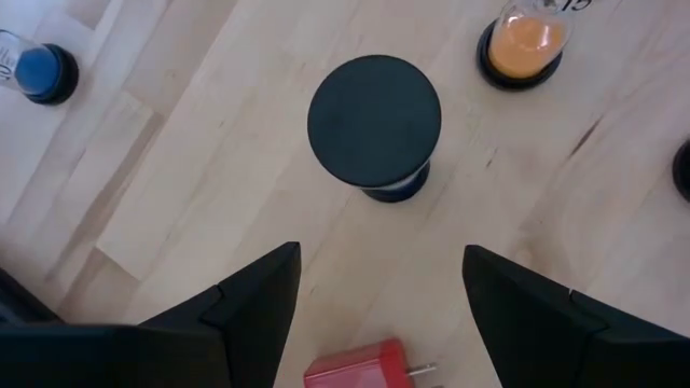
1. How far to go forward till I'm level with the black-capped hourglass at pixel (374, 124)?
1.0 inches
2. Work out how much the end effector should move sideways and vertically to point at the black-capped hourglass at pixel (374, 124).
Left by 0.0 inches; up by 1.5 inches
